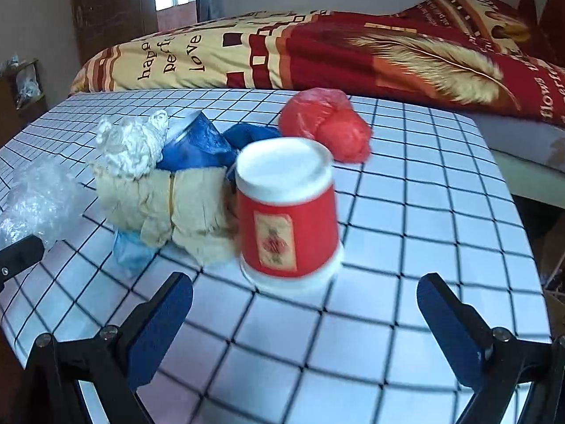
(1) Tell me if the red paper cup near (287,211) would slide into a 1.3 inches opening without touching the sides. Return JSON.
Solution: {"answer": false}
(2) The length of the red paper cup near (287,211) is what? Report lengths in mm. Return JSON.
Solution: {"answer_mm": 97}
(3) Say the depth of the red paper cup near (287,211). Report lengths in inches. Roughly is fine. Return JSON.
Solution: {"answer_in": 5}
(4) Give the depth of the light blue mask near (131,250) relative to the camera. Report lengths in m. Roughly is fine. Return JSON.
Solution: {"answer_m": 0.17}
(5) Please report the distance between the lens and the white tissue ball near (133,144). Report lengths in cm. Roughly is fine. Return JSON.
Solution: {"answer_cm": 15}
